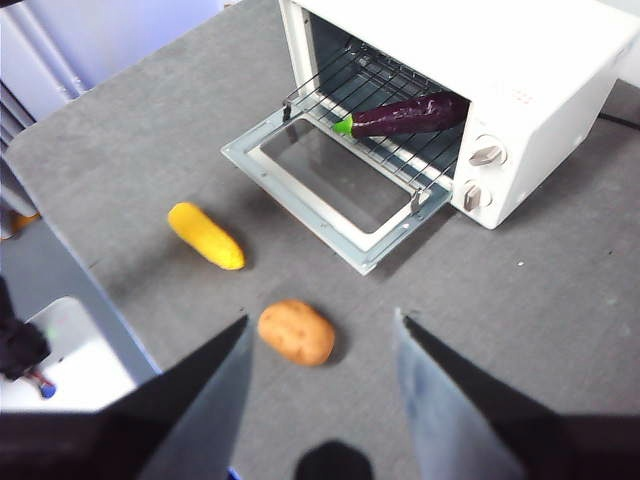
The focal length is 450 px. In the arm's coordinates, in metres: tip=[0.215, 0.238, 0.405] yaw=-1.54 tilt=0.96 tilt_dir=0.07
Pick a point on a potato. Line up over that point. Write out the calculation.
Potato: pixel (292, 327)
Where the gripper would land: (341, 478)
Gap right in the picture ≈ -0.051 m
Gap up in the picture ≈ 0.138 m
Picture right, in the arm's axes = (cos(yaw), sin(yaw)) = (cos(-1.54), sin(-1.54)) = (0.031, -1.000)
Picture up, in the arm's axes = (-sin(yaw), cos(yaw)) = (1.000, 0.031)
Move = gap right * picture right + gap up * picture up = -0.051 * (0.031, -1.000) + 0.138 * (1.000, 0.031) = (0.136, 0.055) m
New position = tip + move = (0.215, 0.238) + (0.136, 0.055) = (0.351, 0.293) m
Distance to move = sqrt(0.136^2 + 0.055^2) = 0.147 m
Lined up to begin with (within 0.02 m)? 0.147 >= 0.02, so no
